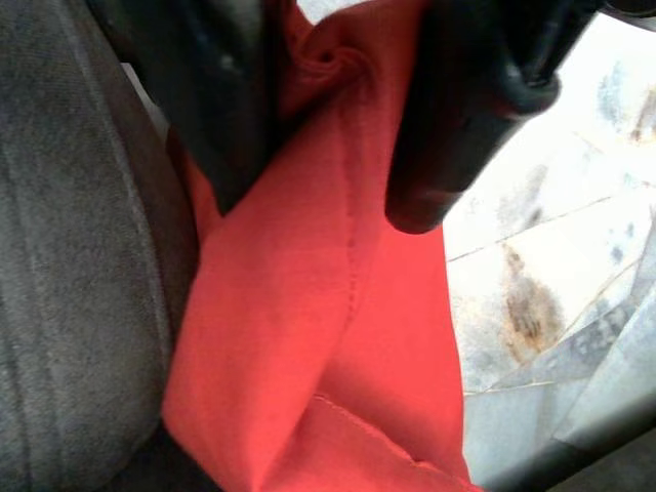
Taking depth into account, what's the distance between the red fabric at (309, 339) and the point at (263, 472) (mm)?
It's about 25 millimeters.
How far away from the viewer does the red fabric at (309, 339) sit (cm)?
That's 6.3 centimeters.
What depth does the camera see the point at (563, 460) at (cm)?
88.7 centimeters.
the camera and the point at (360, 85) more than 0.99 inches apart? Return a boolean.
true
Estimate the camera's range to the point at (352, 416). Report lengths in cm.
Somewhere near 9.6 centimeters.
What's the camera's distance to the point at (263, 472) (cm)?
Estimated at 6.8 centimeters.
